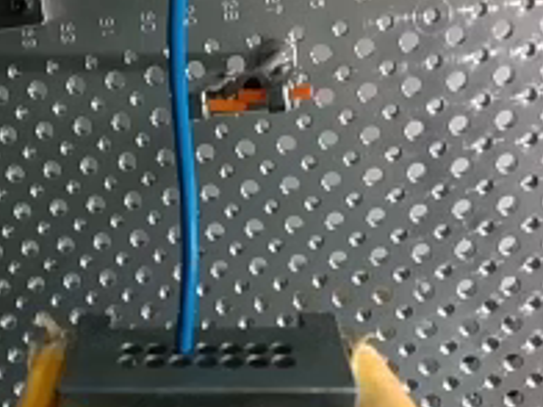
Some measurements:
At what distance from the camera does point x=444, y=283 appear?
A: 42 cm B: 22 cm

A: 42 cm

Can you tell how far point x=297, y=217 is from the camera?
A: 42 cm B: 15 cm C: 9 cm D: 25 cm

A: 42 cm

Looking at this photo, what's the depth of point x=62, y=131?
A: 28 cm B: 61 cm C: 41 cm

C: 41 cm

